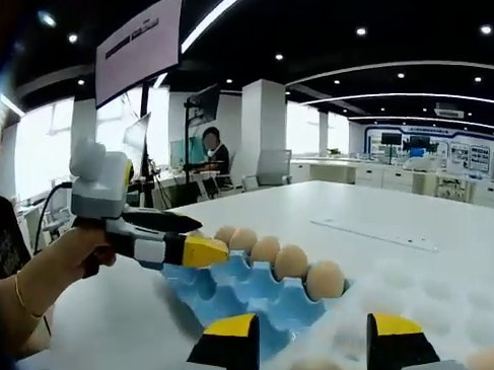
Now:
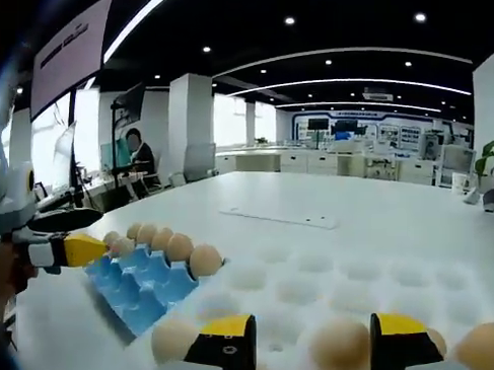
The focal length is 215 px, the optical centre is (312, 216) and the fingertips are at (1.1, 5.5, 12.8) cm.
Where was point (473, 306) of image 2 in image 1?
out of view
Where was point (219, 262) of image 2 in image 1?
[342, 282]
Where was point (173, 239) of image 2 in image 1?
[283, 251]
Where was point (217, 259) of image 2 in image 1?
[341, 279]
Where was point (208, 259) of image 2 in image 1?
[332, 278]
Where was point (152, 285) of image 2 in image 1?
[264, 304]
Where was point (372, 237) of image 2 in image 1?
[472, 264]
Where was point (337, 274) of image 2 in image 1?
[463, 303]
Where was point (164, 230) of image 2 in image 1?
[268, 239]
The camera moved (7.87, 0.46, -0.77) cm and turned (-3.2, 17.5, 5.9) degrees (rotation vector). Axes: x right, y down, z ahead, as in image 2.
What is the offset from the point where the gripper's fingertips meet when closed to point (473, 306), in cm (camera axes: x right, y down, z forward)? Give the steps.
Same point in image 1: out of view, so can't triangulate
Depth by eye: about 15.0 cm
Right of the camera: about 15.5 cm
Down from the camera: about 8.7 cm
Offset = (right, down, depth) - fingertips = (15.5, 8.7, 15.0) - (1.1, 5.5, 12.8) = (14.4, 3.2, 2.2) cm
Between the fingers? no
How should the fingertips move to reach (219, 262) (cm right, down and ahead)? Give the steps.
Same point in image 1: (342, 282)
Lens distortion: too large to triangulate
Depth by eye: about 22.6 cm
Right of the camera: about -10.7 cm
Down from the camera: about 5.3 cm
Offset = (right, down, depth) - fingertips = (-10.7, 5.3, 22.6) - (1.1, 5.5, 12.8) = (-11.8, -0.2, 9.8) cm
Between the fingers? no
